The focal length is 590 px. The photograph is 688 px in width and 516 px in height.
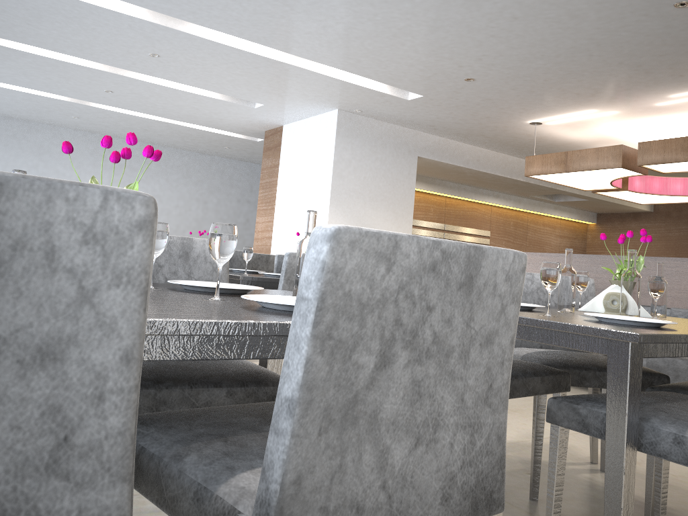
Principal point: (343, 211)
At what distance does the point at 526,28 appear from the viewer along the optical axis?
4199 mm

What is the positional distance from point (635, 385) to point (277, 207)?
21.8 ft

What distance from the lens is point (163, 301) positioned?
3.12ft

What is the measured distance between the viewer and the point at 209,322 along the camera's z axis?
0.74 m

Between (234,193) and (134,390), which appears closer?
(134,390)

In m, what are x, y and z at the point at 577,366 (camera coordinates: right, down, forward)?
(0.80, 0.53, 2.03)

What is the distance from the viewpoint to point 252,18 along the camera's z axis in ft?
14.6

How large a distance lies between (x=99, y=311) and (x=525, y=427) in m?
2.91

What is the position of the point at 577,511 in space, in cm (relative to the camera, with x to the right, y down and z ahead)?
(75, 97, 191)

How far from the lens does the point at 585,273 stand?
2.08 metres

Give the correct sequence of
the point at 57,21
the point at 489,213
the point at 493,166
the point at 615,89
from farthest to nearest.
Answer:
the point at 489,213 → the point at 493,166 → the point at 615,89 → the point at 57,21

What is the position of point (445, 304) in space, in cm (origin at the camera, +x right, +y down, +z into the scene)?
(13, 12, 75)

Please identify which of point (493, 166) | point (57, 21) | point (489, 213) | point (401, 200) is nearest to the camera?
point (57, 21)

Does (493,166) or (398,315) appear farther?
(493,166)

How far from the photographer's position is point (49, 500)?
0.44 meters

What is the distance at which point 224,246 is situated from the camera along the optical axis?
106 cm

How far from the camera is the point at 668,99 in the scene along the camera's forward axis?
546 centimetres

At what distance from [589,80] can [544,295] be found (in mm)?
3328

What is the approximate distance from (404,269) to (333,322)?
0.37 ft

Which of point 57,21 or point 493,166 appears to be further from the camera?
point 493,166

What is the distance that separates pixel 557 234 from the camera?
11128mm

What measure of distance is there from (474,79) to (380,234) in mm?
4990

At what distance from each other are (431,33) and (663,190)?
4274 millimetres
